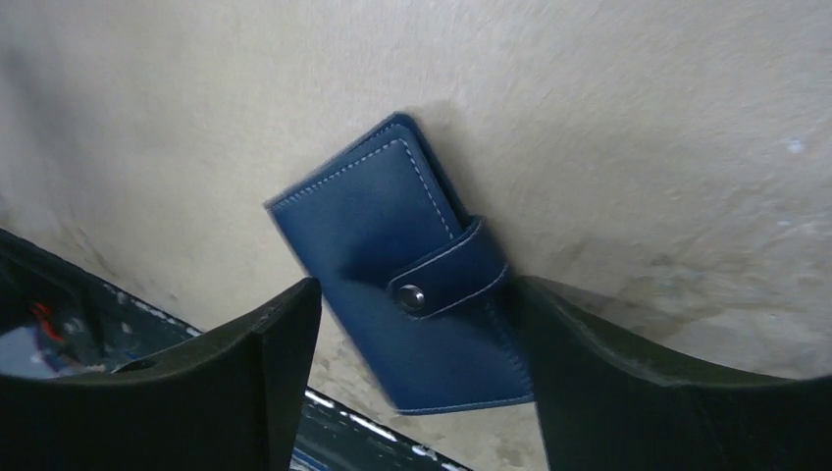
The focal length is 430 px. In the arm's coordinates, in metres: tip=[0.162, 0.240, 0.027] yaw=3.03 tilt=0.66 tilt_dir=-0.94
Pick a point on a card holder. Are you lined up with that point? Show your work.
Card holder: at (402, 257)
Where the gripper would land if lowered vertically: (419, 286)
Gap right in the picture: about -0.008 m
Gap up in the picture: about 0.008 m
Picture right, in the arm's axes = (cos(yaw), sin(yaw)) = (cos(3.03), sin(3.03)) = (-0.994, 0.111)
Picture up, in the arm's axes = (-sin(yaw), cos(yaw)) = (-0.111, -0.994)
Move = gap right * picture right + gap up * picture up = -0.008 * (-0.994, 0.111) + 0.008 * (-0.111, -0.994) = (0.007, -0.009) m
Goal = tip + move = (0.162, 0.240) + (0.007, -0.009) = (0.169, 0.231) m
Distance to move = sqrt(0.007^2 + (-0.009)^2) = 0.011 m
Lined up (within 0.02 m)? 0.011 < 0.02, so yes
